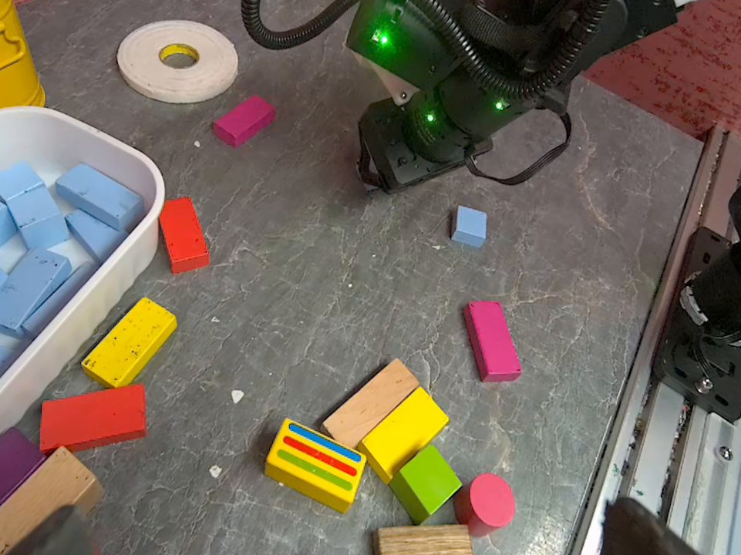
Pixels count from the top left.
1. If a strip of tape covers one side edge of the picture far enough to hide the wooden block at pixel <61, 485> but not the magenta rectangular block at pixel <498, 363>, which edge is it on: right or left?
Left
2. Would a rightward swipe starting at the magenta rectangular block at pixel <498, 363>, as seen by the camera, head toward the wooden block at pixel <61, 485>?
No
